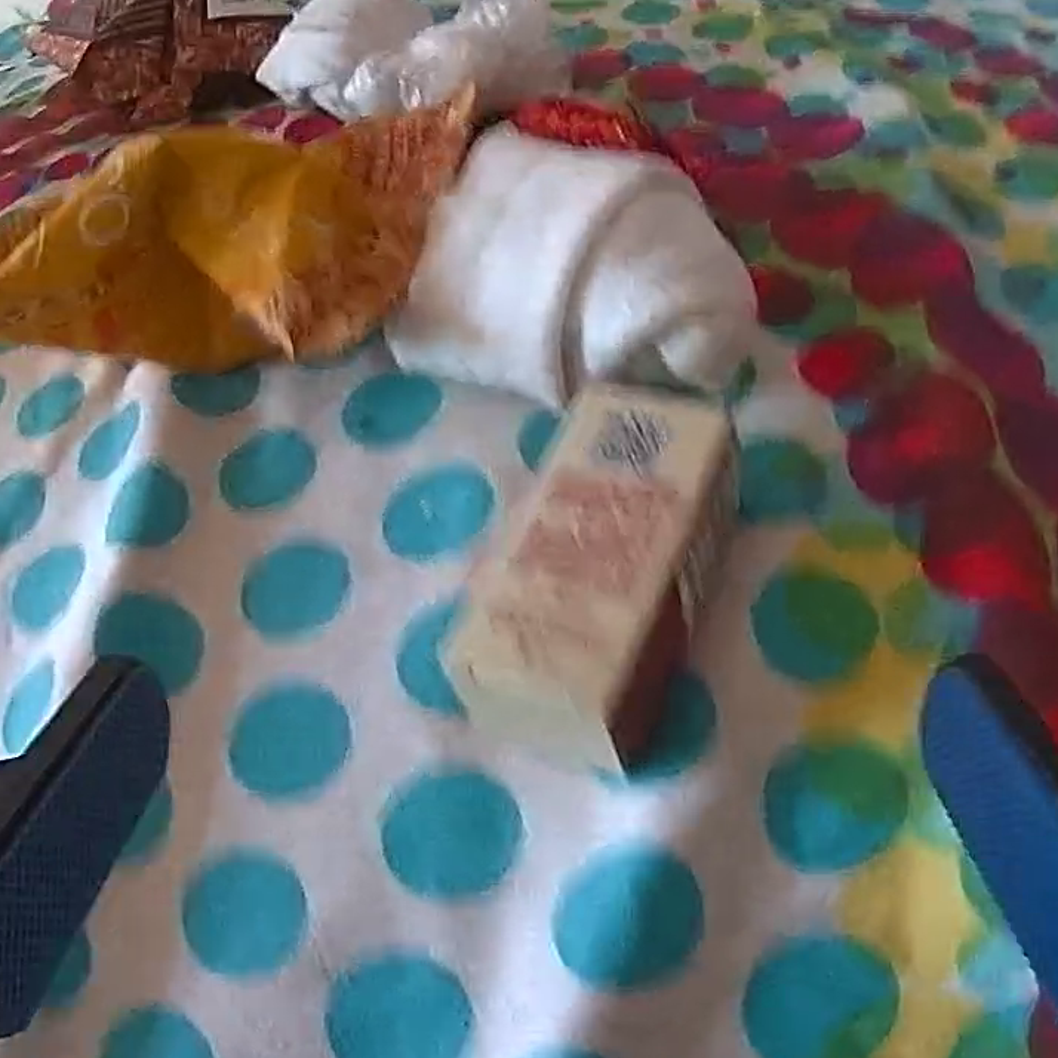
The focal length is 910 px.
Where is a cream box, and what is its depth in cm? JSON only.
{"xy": [594, 566], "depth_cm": 14.0}
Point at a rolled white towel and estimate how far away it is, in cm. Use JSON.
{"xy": [594, 273], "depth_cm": 17.7}
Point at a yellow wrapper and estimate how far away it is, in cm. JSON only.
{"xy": [221, 239], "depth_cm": 19.6}
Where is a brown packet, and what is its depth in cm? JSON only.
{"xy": [150, 20], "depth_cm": 29.9}
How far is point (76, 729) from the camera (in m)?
0.09
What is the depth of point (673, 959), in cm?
12.0
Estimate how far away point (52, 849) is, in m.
0.07
